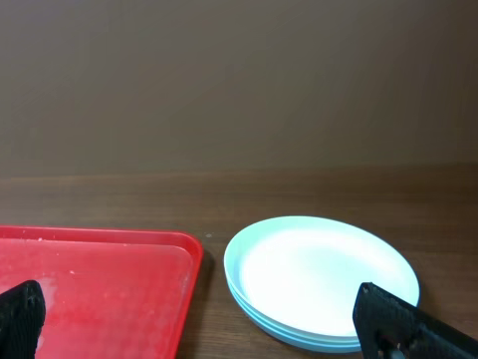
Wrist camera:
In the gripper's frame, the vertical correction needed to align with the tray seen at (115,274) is 19.3 centimetres down.
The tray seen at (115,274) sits 31.7 centimetres from the gripper's fingertips.
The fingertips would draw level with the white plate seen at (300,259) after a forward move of 22.6 centimetres.
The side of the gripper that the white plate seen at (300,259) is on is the right.
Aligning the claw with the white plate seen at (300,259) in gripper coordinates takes 11.4 centimetres right and 16.7 centimetres down.
